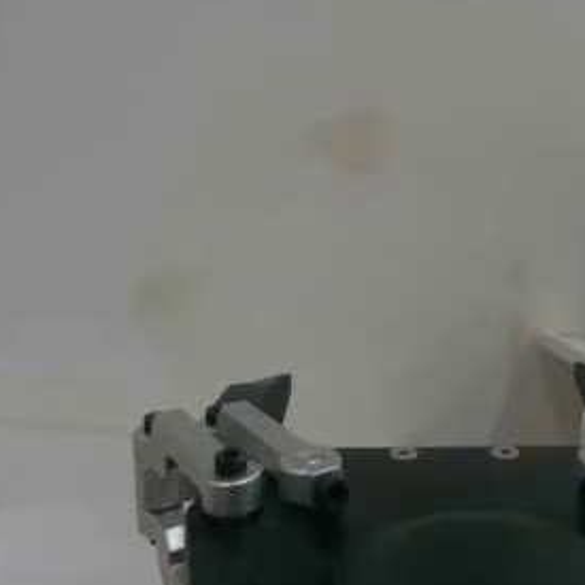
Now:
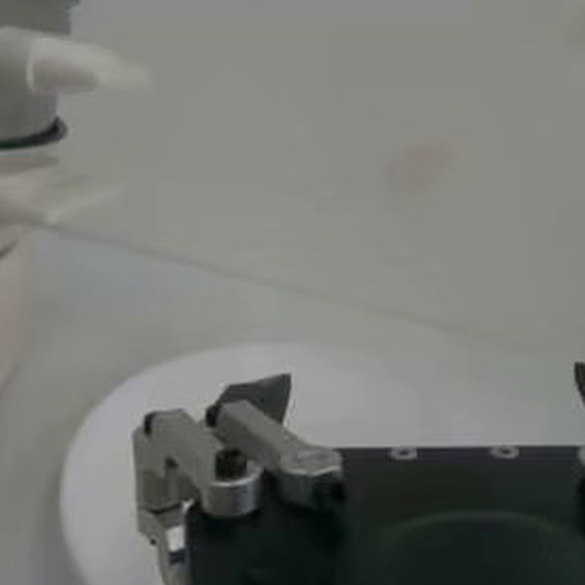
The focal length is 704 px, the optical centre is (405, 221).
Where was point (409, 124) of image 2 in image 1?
[154, 248]
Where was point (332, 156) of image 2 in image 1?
[77, 288]
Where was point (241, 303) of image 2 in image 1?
out of view
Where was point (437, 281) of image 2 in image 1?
[202, 397]
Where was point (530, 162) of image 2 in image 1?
[281, 270]
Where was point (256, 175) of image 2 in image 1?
out of view
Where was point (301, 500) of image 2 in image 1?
on the gripper
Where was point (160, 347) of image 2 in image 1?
out of view
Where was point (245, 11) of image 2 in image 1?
out of view
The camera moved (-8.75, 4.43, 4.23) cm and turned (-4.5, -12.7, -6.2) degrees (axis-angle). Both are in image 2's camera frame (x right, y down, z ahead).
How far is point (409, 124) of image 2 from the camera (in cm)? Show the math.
Match in image 1: (154, 248)
Lens distortion: small
With the camera's turn undone = (154, 248) rotated by (4.5, 12.7, 6.2) degrees = (321, 175)
Shift in x = 321 − 409 = -88 px
Pixels from centre = 321 − 405 = -84 px
Depth = (focal length × move right − pixels from centre × move ahead) / shift = (704 × (-8.75) − (-84) × 4.23) / (-88) = (-6160 − (-355.32)) / (-88) = -5804.68 / (-88) = 66.0 cm
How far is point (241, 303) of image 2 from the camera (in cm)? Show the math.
Match in image 1: out of view, so can't triangulate
Depth ≈ 60.1 cm
